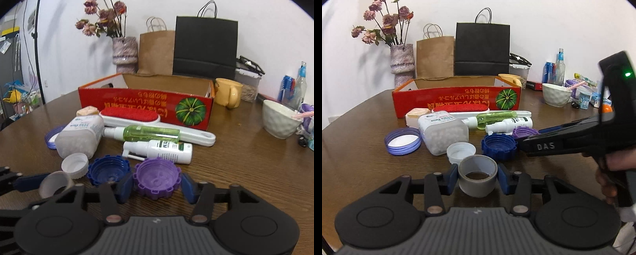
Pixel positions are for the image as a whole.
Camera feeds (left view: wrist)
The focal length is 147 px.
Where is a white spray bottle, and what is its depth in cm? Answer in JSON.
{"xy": [159, 151], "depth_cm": 19.0}
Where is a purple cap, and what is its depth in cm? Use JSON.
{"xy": [156, 181], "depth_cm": 14.8}
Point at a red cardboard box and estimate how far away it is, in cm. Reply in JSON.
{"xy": [145, 108], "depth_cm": 29.2}
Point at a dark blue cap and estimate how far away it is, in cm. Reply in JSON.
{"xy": [108, 173], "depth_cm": 17.6}
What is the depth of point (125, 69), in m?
0.659
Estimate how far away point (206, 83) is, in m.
0.417
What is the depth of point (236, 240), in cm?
3.9
